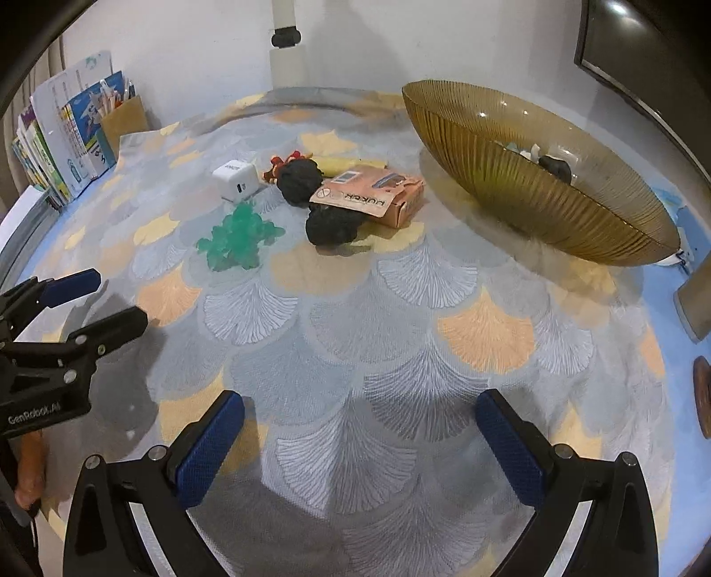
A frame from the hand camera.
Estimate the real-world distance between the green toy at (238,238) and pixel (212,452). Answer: 12.5 cm
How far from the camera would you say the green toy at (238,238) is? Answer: 15.4 cm
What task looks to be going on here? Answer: The robot seems to be moving small items between the table and the bowl.
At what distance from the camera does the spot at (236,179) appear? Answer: 17.6 cm
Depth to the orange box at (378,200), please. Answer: 14.8 cm
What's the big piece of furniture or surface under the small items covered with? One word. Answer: Tablecloth
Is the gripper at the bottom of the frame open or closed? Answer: It's open, with the two fingers spread wide apart.
